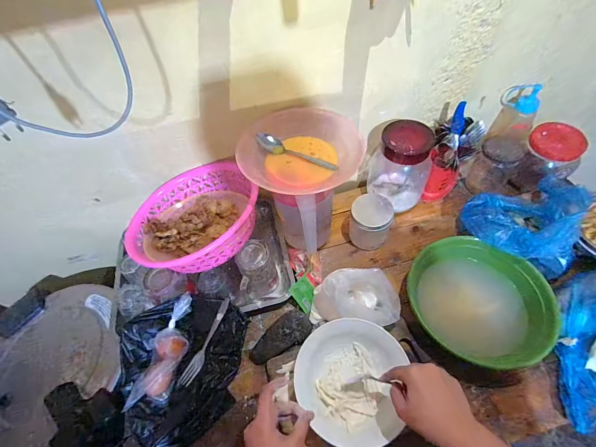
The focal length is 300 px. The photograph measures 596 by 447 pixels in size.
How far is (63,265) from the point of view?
889 millimetres

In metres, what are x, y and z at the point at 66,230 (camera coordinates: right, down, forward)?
(-0.614, 0.018, 0.804)

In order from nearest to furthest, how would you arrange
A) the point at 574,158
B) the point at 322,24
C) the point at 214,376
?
the point at 322,24
the point at 214,376
the point at 574,158

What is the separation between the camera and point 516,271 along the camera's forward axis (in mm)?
578

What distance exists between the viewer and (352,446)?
17.32 inches

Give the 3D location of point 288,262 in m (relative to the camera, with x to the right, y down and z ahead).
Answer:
(-0.020, 0.086, 0.666)

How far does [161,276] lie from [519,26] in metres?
0.841

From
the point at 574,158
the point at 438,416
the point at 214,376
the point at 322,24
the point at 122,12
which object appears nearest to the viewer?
the point at 438,416

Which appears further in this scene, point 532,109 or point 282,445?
point 532,109

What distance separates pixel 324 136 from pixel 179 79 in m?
0.273

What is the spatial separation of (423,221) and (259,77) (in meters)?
0.492

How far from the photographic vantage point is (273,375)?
56.5 cm

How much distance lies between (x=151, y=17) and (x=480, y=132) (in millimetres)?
689

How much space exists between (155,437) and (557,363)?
27.34 inches

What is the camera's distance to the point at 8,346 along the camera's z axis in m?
0.705

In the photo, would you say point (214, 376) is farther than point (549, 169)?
No

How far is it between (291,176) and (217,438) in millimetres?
471

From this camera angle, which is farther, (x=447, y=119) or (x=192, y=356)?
(x=447, y=119)

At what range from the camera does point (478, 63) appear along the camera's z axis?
2.043 ft

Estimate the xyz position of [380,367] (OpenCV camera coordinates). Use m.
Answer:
(0.145, 0.254, 0.535)

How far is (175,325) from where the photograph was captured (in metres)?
0.569

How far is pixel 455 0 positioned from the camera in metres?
0.512

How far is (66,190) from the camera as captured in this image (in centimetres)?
68.6
